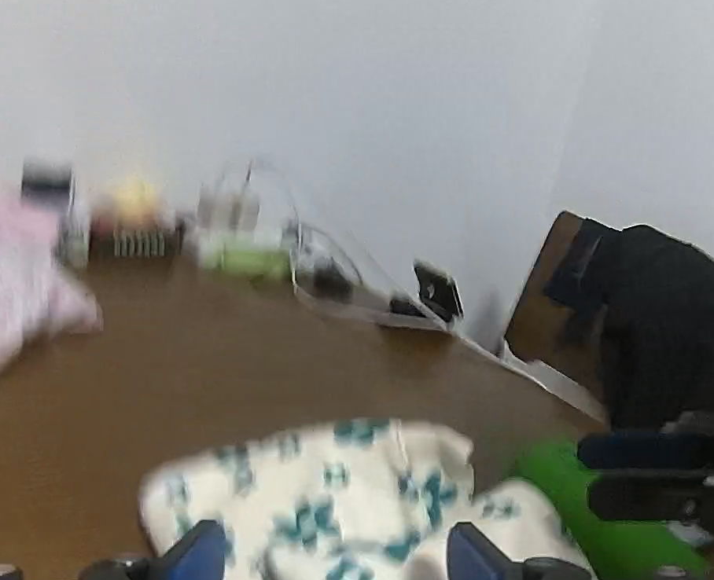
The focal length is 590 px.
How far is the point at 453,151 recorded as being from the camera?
1.096 meters

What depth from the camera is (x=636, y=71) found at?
45.19 inches

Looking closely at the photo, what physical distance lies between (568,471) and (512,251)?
101.3cm

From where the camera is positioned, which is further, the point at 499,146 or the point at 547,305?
the point at 499,146

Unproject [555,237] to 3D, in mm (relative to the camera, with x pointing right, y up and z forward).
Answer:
(369, 107, 1054)

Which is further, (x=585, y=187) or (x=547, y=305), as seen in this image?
(x=585, y=187)

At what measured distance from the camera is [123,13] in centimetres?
64.9

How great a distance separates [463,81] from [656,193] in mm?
477

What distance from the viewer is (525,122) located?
1.203 meters

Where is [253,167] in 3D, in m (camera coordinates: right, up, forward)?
(-0.151, 0.185, 0.851)

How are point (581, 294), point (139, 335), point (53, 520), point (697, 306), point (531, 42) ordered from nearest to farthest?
point (53, 520)
point (139, 335)
point (697, 306)
point (581, 294)
point (531, 42)

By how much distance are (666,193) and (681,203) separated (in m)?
0.040

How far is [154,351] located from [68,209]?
11.01 inches

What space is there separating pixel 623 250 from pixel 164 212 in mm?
732

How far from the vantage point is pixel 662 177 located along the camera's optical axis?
1.124 meters

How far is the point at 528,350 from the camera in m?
1.032

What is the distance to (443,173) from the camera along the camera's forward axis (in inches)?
43.42

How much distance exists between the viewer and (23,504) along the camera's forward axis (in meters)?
0.243

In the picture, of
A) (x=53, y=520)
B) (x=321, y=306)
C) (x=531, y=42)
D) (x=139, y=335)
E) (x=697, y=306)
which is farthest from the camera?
(x=531, y=42)

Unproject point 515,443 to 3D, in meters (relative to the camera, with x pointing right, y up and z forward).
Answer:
(0.130, -0.123, 0.455)

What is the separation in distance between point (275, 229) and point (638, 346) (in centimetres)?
59.1

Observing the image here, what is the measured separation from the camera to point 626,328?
0.860 meters

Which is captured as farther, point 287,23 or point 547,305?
point 547,305
